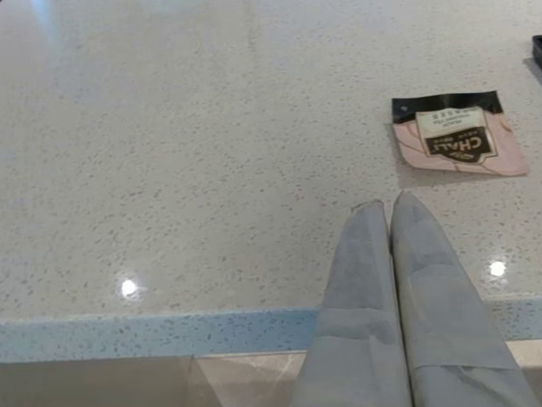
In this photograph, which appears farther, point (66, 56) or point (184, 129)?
point (66, 56)

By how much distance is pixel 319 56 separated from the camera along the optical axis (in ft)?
1.777

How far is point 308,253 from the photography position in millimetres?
350

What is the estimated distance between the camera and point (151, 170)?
43.6 cm

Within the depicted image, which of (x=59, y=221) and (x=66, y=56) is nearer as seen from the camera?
(x=59, y=221)

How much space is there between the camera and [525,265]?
1.051 ft

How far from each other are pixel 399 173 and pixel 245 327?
6.31 inches

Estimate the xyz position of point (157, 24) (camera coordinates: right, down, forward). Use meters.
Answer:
(-0.116, -0.184, 0.624)

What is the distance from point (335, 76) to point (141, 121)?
172 mm

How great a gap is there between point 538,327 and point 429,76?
0.881 feet

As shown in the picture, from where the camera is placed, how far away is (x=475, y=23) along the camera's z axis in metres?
0.567

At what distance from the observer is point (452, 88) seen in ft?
1.572

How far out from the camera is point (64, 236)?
1.272 feet

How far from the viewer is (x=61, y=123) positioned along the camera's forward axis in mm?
497

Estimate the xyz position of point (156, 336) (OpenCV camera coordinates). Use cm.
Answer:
(-6.6, 7.7, 33.2)

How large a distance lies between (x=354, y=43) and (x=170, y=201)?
26.3 centimetres

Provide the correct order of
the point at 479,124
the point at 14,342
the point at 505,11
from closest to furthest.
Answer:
the point at 14,342
the point at 479,124
the point at 505,11

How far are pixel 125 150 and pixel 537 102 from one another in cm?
33.2

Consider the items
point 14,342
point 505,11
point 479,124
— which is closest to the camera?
point 14,342

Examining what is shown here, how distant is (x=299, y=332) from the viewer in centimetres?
32.6

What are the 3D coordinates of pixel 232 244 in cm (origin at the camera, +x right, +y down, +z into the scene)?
(-2.4, 2.7, 36.5)

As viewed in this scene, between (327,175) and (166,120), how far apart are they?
0.153 m

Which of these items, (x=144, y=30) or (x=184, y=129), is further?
(x=144, y=30)
